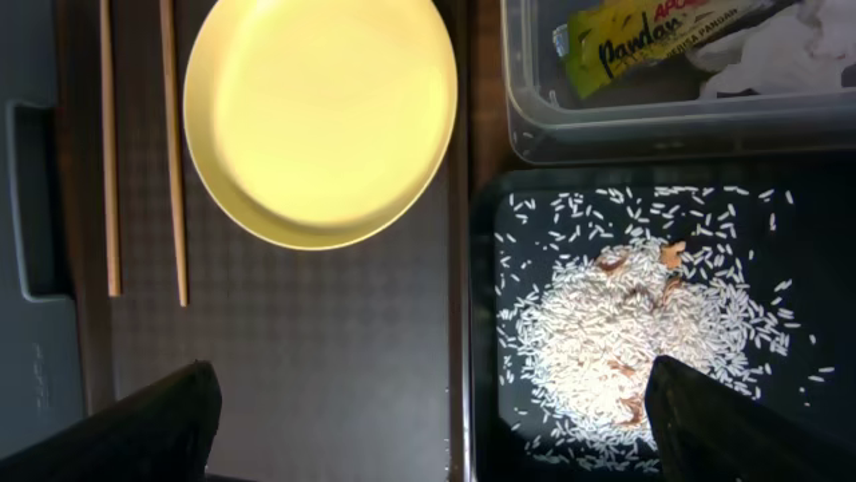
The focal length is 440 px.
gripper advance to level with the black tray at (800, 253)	132 millimeters
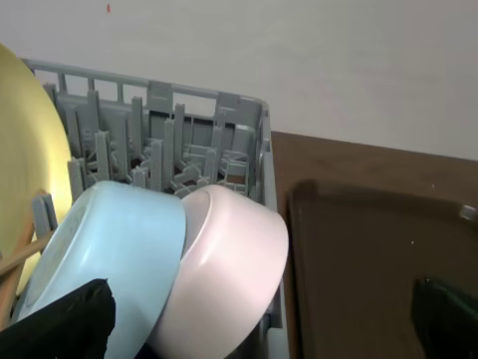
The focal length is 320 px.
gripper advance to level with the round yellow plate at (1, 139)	168 millimeters
